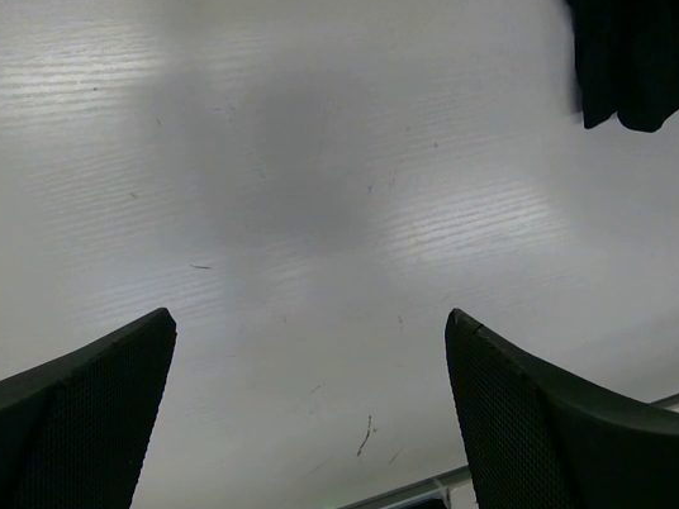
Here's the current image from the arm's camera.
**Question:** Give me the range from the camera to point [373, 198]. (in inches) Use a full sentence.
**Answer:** Seen from the camera, point [373, 198] lies at a depth of 12.5 in.

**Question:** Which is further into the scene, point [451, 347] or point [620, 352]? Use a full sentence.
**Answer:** Looking at point [451, 347] and point [620, 352], the one further back is point [620, 352].

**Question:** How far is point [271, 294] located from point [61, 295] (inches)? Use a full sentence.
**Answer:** From point [271, 294] to point [61, 295] it is 4.9 in.

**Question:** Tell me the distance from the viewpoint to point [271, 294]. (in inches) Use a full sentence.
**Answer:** From where the picture was taken, point [271, 294] is about 12.7 in away.

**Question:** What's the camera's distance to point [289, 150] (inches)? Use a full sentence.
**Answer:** Point [289, 150] sits 11.4 in from the camera.

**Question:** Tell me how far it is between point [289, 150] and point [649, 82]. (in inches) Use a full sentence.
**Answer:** From point [289, 150] to point [649, 82] it is 9.1 in.

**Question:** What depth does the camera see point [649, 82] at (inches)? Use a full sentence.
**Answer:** In this image, the depth of point [649, 82] is roughly 12.4 in.

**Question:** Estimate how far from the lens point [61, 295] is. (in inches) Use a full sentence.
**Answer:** The camera sees point [61, 295] at a depth of 11.2 in.

